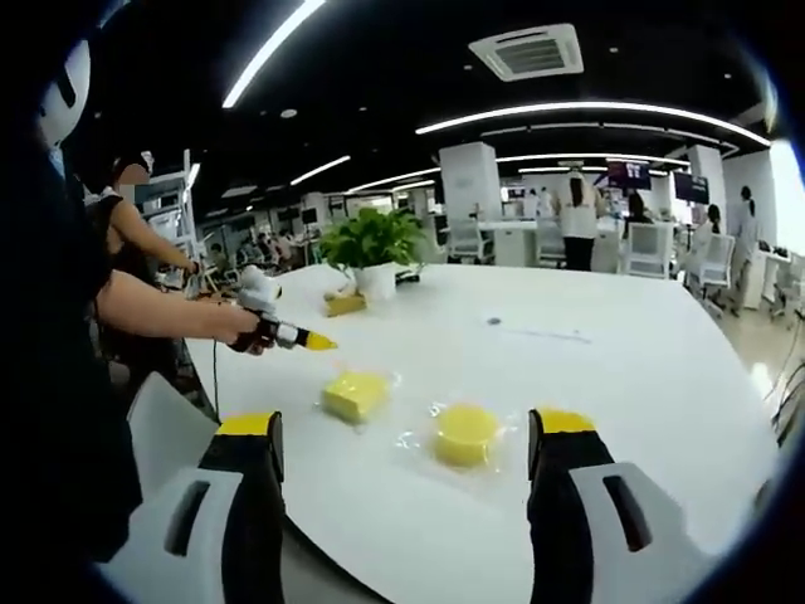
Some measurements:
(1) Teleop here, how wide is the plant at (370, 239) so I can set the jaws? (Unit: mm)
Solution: 191 mm
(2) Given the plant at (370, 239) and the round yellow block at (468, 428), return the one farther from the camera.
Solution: the plant
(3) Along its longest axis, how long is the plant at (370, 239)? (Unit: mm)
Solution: 351 mm
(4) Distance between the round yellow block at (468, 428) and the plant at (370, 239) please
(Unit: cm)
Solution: 65.0 cm
